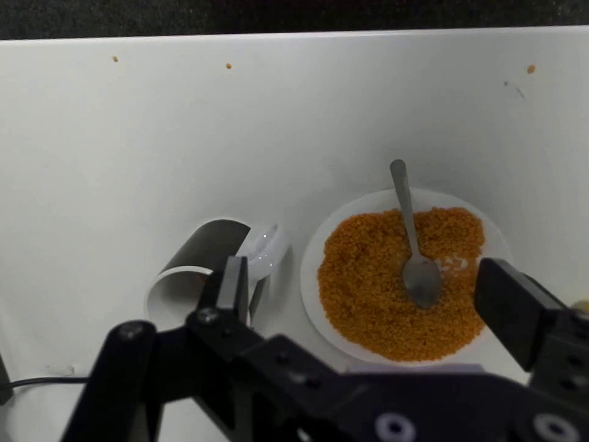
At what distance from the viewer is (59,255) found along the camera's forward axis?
0.442 metres

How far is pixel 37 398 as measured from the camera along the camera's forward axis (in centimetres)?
53.7

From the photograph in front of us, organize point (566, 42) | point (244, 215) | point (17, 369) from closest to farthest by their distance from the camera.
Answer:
point (566, 42) < point (244, 215) < point (17, 369)

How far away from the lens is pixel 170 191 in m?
0.398

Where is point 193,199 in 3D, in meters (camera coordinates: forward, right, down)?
(0.398, -0.097, -0.020)

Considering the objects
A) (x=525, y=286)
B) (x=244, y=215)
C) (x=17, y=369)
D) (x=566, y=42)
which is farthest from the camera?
(x=17, y=369)

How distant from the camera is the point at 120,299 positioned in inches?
17.93

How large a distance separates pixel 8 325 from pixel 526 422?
57.4 centimetres

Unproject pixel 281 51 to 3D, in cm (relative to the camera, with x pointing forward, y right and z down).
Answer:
(33.8, -1.0, -13.7)

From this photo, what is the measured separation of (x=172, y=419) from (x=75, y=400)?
132 millimetres

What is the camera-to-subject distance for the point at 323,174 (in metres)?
0.374

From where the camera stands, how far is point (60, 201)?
16.38 inches

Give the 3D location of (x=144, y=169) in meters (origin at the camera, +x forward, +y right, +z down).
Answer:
(0.391, -0.142, -0.049)

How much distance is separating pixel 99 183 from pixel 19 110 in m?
0.097

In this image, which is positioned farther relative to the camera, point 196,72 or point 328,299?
point 328,299

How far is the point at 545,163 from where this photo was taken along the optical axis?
0.349 metres

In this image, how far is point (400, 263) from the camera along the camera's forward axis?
39.1cm

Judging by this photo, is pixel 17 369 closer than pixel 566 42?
No

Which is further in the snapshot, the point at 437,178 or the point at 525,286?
the point at 437,178

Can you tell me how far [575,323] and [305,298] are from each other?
31.7 centimetres

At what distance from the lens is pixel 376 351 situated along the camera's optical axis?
425 mm

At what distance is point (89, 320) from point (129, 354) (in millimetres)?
433

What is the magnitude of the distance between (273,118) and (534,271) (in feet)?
0.882
